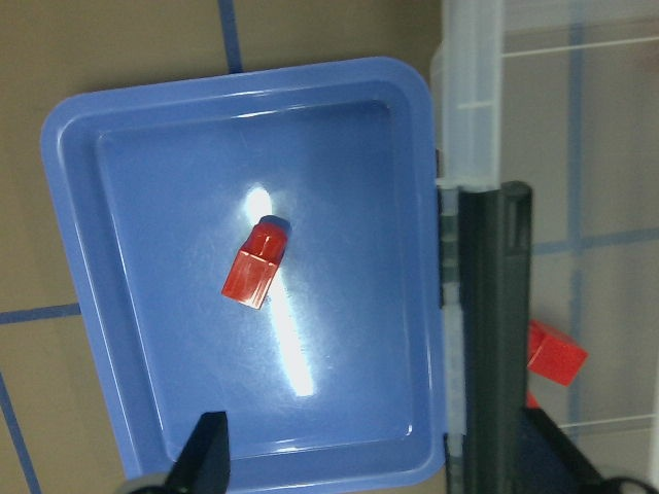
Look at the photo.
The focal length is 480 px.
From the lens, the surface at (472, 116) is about 18.3 centimetres away.
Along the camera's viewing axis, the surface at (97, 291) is 34.5 centimetres out.
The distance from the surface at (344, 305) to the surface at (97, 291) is 18.3 centimetres.
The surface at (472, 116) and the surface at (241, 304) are 25.0 centimetres apart.
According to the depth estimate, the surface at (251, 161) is 34.8 centimetres from the camera.
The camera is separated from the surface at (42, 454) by 41.1 centimetres.
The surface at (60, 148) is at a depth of 31.5 centimetres.
